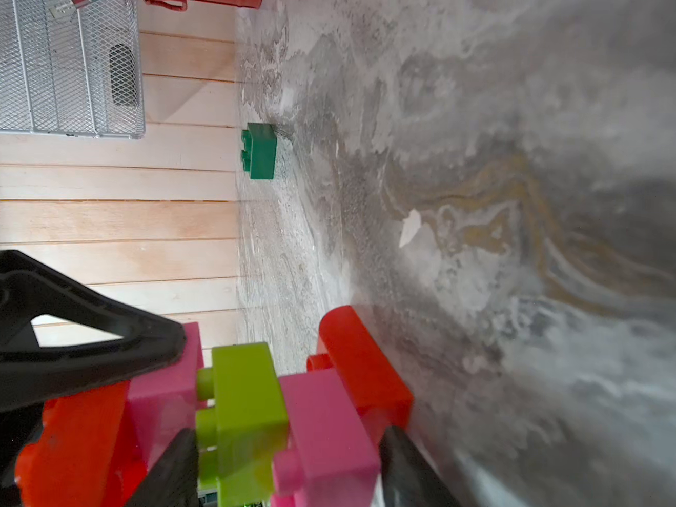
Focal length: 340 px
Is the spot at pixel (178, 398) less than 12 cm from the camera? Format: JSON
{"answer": true}

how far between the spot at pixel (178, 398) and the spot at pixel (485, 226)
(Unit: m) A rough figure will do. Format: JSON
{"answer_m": 0.09}

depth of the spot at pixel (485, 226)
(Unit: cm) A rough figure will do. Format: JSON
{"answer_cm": 8}

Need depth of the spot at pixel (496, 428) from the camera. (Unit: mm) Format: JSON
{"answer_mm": 79}

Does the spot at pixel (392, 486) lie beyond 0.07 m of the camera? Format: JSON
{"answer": true}

